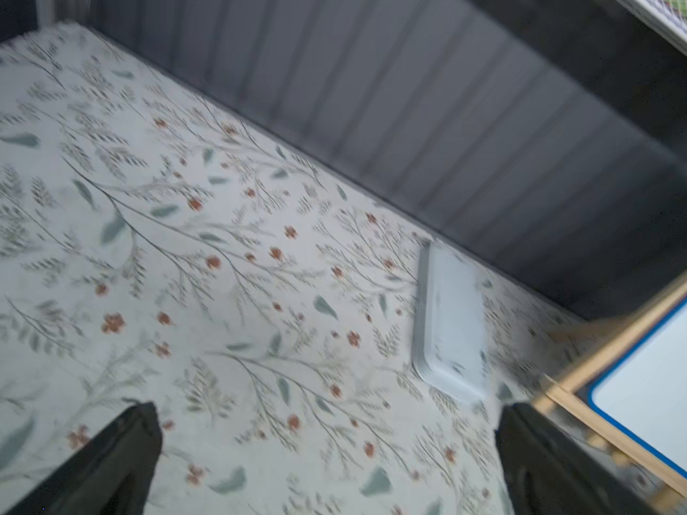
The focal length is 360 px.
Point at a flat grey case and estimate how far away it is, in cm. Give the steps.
Position in the image: (450, 326)
Edge pixels: (446, 244), (452, 398)
Apparent size = √((452 − 446)² + (398 − 244)²) = 154 px
Physical size ≈ 20.1 cm
Distance = focal length × physical size / apparent size = 360 × 20.1 / 154 = 47.0 cm
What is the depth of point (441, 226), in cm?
62.6
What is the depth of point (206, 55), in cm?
53.7
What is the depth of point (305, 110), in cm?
55.4
